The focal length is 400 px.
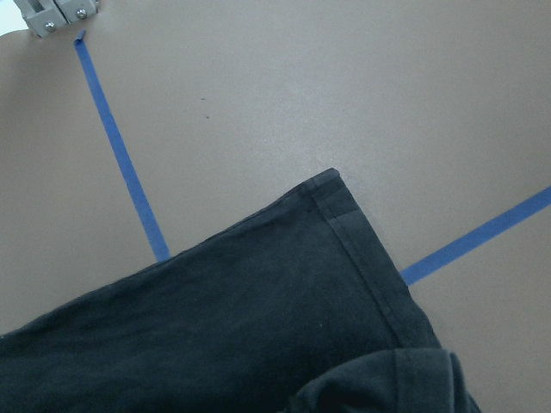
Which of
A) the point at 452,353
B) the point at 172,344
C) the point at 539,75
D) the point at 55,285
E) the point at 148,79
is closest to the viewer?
the point at 452,353

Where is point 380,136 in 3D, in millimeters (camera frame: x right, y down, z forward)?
(76, -50, 291)

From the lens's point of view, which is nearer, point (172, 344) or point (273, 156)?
point (172, 344)

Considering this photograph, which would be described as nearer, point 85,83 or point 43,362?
point 43,362

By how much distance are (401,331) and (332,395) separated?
2.03 inches

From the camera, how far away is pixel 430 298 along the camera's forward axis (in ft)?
0.76

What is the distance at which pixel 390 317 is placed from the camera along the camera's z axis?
0.745ft

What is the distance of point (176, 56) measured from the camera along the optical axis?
361 millimetres

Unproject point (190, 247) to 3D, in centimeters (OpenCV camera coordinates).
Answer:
(-5.8, 2.9, 26.9)

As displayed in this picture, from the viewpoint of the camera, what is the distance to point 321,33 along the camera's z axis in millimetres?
351

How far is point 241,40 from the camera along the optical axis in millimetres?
361

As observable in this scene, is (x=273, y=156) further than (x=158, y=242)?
Yes

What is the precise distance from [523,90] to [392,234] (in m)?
0.15

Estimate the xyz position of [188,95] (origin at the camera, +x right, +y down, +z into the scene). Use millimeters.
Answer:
(-75, -92, 336)

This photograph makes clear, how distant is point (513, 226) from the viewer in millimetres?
245

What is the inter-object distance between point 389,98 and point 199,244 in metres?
0.18

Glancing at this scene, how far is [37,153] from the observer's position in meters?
0.33

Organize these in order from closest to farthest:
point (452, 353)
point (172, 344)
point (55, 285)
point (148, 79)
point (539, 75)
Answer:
point (452, 353) < point (172, 344) < point (55, 285) < point (539, 75) < point (148, 79)

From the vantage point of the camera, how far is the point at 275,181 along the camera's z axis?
0.28 meters

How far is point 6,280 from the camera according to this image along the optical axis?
0.28m

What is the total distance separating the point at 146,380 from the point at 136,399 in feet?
0.04
